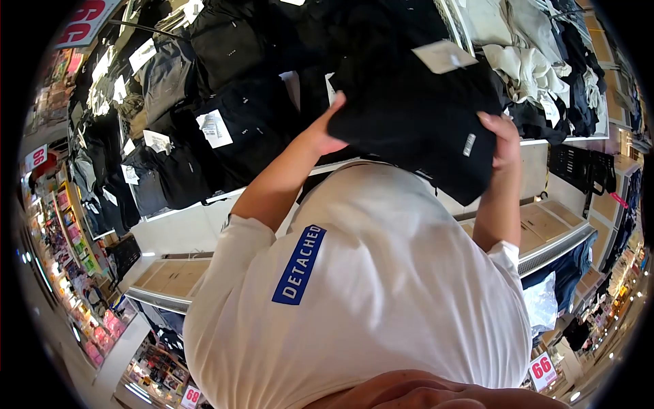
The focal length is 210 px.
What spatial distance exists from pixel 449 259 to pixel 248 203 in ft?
1.146

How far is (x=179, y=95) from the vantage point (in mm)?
463

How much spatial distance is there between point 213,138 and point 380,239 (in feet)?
1.833

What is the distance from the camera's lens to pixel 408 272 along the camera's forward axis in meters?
0.235

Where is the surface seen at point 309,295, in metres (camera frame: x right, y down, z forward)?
(-0.028, 0.094, 0.194)

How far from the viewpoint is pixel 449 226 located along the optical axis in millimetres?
294

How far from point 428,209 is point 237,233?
31.7 centimetres

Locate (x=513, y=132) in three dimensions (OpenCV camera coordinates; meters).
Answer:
(0.253, -0.100, 0.209)

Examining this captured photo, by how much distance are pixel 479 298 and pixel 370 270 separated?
0.145m

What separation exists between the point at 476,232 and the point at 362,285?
306 mm

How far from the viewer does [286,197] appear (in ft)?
1.326

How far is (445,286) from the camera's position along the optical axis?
0.213 meters

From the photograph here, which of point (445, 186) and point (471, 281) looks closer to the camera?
point (471, 281)

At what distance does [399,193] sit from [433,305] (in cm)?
19.2

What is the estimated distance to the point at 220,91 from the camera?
45.5 centimetres

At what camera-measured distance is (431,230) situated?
29.1 cm

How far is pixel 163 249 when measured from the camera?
5.967 feet

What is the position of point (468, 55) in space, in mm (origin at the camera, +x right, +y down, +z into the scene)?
(209, -233, 224)

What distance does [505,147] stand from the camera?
0.750 feet
